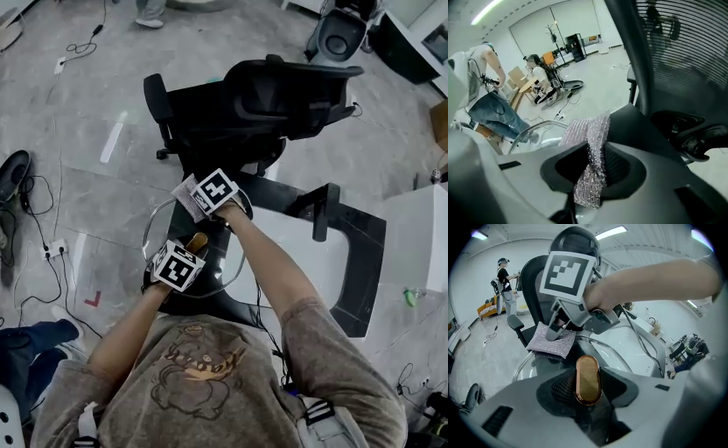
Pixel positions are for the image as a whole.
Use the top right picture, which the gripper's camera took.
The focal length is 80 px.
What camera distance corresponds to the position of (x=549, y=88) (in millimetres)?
1292

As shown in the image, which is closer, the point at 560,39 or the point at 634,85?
the point at 634,85

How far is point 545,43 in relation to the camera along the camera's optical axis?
7.026 feet

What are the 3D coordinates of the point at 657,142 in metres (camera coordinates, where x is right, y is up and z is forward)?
(0.117, -0.056, 0.100)

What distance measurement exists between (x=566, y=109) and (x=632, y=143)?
4.325 feet

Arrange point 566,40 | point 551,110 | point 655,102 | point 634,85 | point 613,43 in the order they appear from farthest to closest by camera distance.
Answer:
point 613,43 → point 566,40 → point 551,110 → point 634,85 → point 655,102

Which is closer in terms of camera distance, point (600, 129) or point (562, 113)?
point (600, 129)

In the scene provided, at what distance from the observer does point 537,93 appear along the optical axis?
116.7 centimetres

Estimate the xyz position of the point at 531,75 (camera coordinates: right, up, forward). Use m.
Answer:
(-2.257, 1.357, 2.510)

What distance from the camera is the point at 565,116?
1261 mm

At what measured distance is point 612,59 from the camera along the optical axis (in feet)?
6.683

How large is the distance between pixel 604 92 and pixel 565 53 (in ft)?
9.067

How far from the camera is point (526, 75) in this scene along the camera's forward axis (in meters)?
2.459

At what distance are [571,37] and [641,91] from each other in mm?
3406

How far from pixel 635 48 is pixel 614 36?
4151 mm

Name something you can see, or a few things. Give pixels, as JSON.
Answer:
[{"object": "silvery cloth", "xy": [587, 132]}, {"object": "chair", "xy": [689, 40]}]

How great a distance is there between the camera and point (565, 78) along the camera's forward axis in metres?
2.071

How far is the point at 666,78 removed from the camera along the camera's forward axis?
0.222ft
